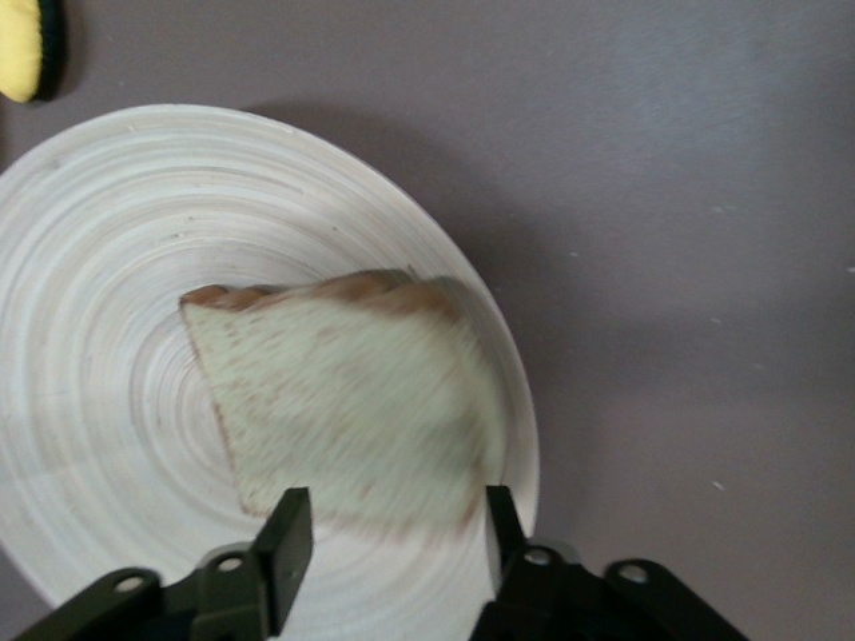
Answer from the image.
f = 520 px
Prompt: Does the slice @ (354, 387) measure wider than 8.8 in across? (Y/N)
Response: N

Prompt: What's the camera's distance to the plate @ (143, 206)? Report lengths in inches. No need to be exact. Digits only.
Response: 9

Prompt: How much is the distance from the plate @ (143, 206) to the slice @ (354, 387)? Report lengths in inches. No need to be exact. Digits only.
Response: 5

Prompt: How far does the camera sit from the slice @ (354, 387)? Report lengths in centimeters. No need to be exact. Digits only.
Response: 21

